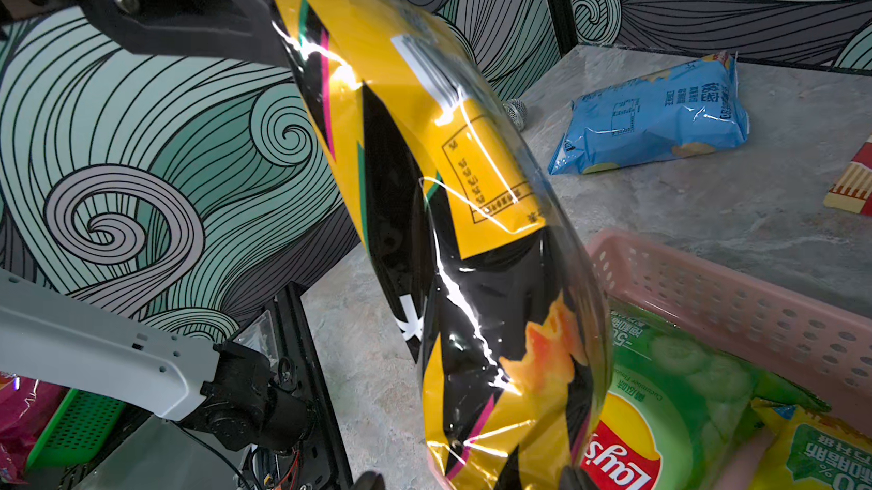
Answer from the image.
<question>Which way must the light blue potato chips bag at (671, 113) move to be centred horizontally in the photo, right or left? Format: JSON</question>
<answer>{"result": "left"}</answer>
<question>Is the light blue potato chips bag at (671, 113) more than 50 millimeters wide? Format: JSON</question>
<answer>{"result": true}</answer>
